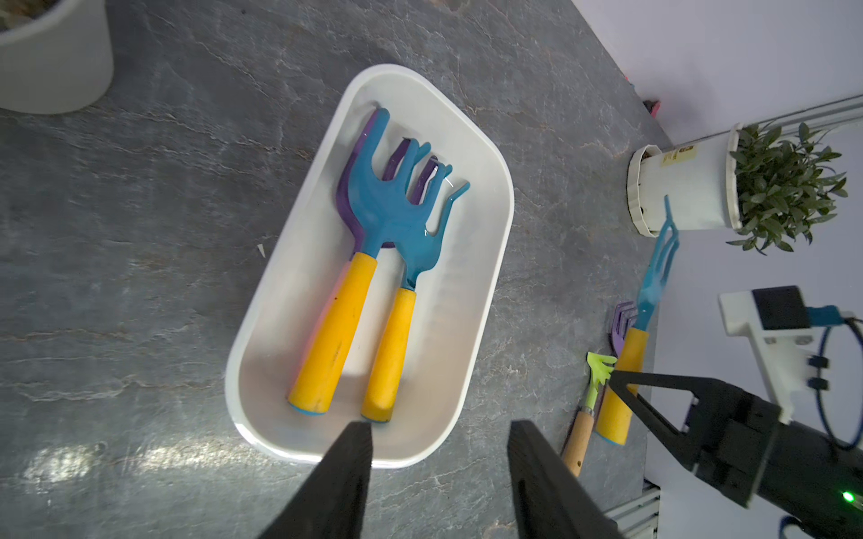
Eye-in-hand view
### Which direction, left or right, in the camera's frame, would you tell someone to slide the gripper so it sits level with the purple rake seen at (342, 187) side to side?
Left

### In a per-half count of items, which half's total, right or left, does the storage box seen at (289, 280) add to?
Left

